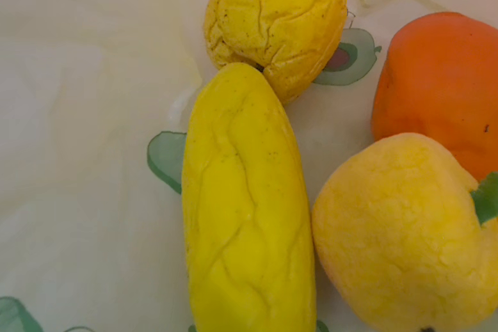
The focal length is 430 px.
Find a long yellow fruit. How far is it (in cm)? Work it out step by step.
Pixel: (246, 235)
Edge pixels: (185, 240), (310, 231)
Apparent span = sqrt((310 - 185)^2 + (240 - 231)^2) = 125 px
Actual span: about 4.6 cm
Distance from the camera = focal length * actual span / apparent span = 430 * 4.6 / 125 = 15.8 cm
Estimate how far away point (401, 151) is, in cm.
14.9
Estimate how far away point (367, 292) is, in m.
0.143
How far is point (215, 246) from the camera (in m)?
0.151
